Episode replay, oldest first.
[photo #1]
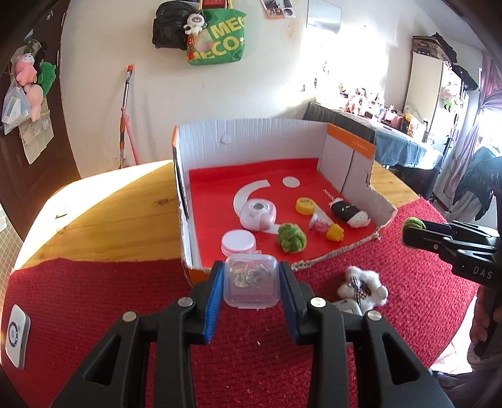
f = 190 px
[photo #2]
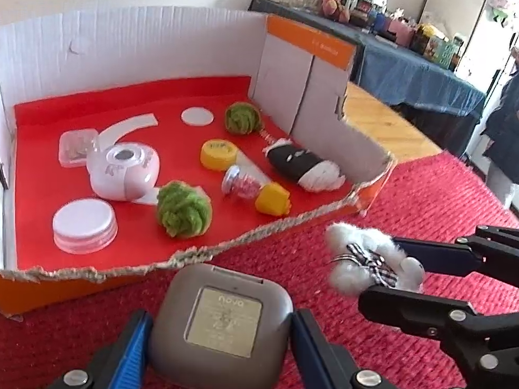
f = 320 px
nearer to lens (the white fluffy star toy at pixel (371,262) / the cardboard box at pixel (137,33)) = the white fluffy star toy
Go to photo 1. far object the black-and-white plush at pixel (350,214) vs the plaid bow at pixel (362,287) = the black-and-white plush
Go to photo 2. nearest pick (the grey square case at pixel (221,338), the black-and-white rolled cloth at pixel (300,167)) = the grey square case
